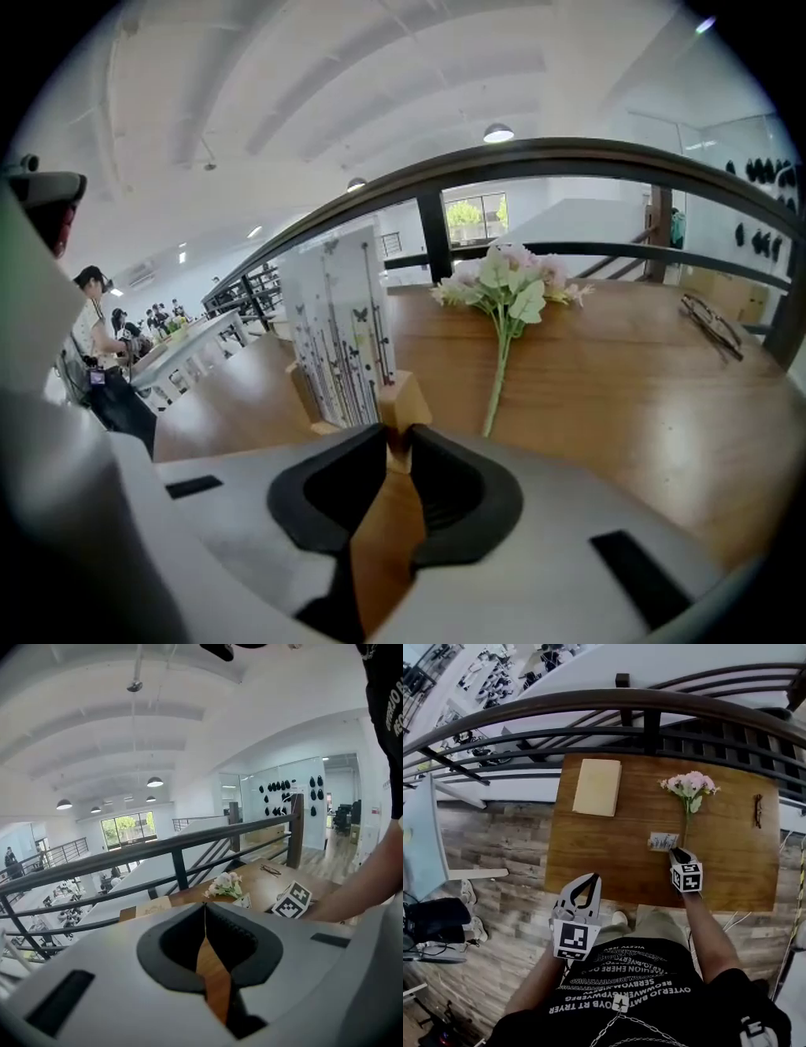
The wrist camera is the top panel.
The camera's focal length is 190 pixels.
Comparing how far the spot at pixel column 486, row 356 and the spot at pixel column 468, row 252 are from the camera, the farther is the spot at pixel column 468, row 252.
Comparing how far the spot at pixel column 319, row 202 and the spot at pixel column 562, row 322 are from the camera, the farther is the spot at pixel column 319, row 202.
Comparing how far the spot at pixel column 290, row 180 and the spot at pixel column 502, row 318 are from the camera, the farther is the spot at pixel column 290, row 180.
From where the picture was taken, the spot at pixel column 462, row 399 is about 14.3 cm away.
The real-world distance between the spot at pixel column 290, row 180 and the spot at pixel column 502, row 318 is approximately 543.0 cm.
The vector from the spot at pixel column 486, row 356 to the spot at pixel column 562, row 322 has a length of 11.2 cm.
